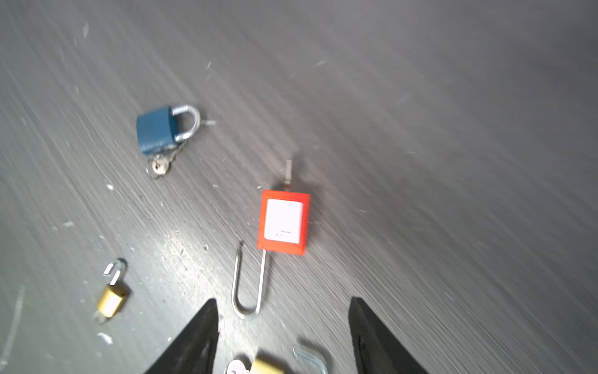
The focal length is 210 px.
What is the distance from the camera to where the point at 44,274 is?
0.217m

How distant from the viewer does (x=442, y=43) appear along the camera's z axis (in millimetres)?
188

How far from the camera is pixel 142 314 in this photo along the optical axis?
198 millimetres

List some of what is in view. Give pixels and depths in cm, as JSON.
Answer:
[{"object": "grainy grey table", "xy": [453, 129], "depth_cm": 17.9}, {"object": "boxy red plastic padlock", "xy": [282, 221], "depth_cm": 16.9}]

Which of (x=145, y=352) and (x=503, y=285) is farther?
(x=145, y=352)

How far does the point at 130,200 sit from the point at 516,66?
371 millimetres

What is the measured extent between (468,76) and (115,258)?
1.193 ft

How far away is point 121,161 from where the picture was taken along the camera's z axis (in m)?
0.218

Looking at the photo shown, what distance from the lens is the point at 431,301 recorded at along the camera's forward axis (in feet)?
0.544

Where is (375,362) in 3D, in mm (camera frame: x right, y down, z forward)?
(30, 54, 69)

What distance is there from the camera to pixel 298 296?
0.181m

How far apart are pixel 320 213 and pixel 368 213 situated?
4.1cm

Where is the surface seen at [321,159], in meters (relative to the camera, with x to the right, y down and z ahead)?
(0.032, -0.025, 0.191)

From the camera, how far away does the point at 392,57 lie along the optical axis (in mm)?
192

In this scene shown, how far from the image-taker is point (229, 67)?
0.697ft

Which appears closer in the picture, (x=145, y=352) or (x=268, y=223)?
(x=268, y=223)

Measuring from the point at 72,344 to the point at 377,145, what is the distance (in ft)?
1.120

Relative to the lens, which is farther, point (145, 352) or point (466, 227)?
point (145, 352)
